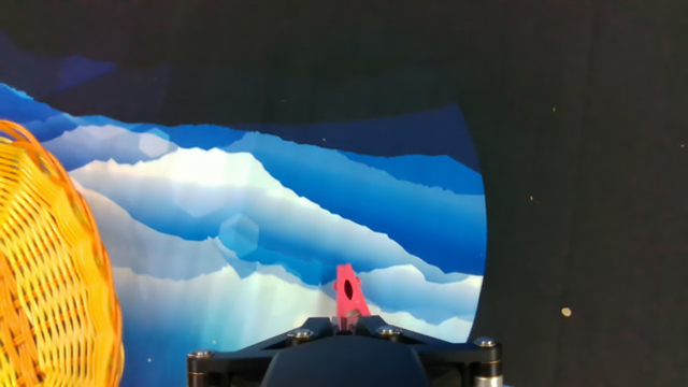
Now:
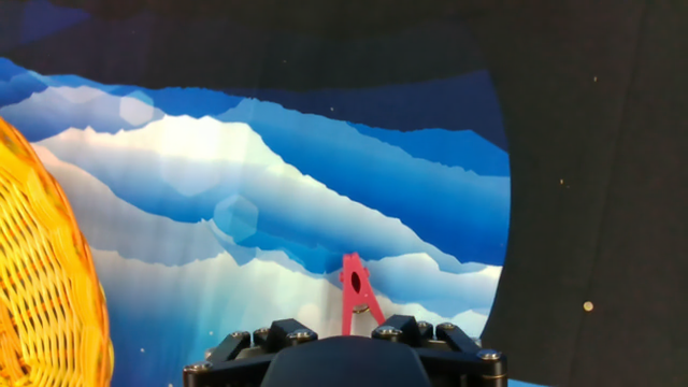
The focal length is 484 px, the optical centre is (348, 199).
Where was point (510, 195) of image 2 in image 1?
[485, 210]
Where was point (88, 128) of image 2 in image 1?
[111, 160]
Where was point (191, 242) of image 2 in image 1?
[198, 258]
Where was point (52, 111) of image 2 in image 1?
[80, 146]
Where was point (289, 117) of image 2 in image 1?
[287, 147]
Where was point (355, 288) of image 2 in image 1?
[348, 296]
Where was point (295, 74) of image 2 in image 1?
[291, 111]
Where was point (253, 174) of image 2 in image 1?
[254, 197]
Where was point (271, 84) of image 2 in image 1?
[271, 119]
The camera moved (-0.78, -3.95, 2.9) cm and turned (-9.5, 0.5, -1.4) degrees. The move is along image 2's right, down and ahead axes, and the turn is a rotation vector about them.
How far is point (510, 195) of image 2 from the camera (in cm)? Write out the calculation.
Same point in image 1: (485, 210)
Lens distortion: small
Without the rotation = (485, 210) rotated by (9.5, -0.5, 1.4) degrees = (482, 133)
Shift in y = 133 − 195 = -62 px
Pixels from centre = 133 − 199 = -66 px
Depth = (focal length × move down − pixels from centre × move ahead) / shift = (484 × (-3.95) − (-66) × 2.9) / (-62) = (-1911.8 − (-191.4)) / (-62) = -1720.4 / (-62) = 27.7 cm
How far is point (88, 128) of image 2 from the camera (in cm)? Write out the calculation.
Same point in image 1: (111, 160)
Lens distortion: small
Without the rotation = (111, 160) rotated by (9.5, -0.5, 1.4) degrees = (101, 71)
Shift in y = 71 − 128 = -57 px
Pixels from centre = 71 − 199 = -128 px
Depth = (focal length × move down − pixels from centre × move ahead) / shift = (484 × (-3.95) − (-128) × 2.9) / (-57) = (-1911.8 − (-371.2)) / (-57) = -1540.6 / (-57) = 27.0 cm
